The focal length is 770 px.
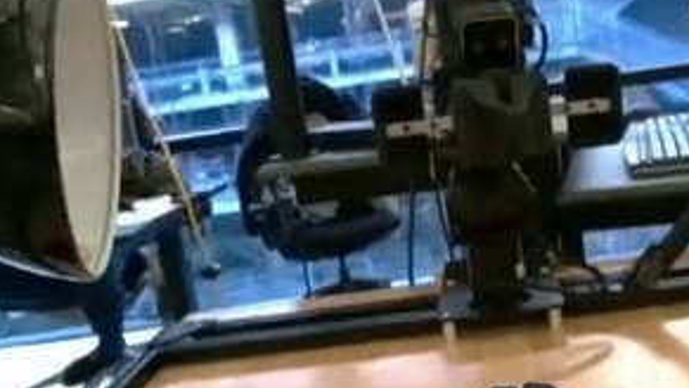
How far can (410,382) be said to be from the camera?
672 millimetres

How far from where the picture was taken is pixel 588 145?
59.0 cm

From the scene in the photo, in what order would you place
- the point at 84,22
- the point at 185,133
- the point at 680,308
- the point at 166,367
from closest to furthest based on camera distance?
the point at 84,22 < the point at 680,308 < the point at 166,367 < the point at 185,133

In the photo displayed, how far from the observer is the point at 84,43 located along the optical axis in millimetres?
333

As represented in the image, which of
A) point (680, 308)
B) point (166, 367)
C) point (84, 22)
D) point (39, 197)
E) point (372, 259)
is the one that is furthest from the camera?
point (372, 259)

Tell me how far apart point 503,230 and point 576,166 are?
38.5cm

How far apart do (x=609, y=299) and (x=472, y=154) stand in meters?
0.274

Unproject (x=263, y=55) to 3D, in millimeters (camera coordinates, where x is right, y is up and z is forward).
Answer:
(-112, 199, 1179)

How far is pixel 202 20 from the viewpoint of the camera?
3718 millimetres

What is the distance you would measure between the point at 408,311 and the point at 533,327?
5.53 inches

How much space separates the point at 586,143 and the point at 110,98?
36.3 centimetres

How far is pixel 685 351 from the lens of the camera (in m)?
0.628

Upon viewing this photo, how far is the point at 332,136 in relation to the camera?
1185mm

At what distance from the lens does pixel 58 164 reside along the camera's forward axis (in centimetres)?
30.1

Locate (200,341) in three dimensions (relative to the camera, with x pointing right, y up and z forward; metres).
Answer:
(-0.152, -0.160, 0.838)

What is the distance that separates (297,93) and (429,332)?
534mm

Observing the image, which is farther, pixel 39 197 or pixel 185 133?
pixel 185 133

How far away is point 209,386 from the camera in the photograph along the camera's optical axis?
2.452 ft

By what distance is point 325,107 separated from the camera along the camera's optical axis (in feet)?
10.225

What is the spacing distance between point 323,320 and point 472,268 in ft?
0.579

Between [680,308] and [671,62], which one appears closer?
[680,308]

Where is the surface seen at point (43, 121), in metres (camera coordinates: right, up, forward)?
(-0.107, 0.025, 0.299)

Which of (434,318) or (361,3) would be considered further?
(361,3)
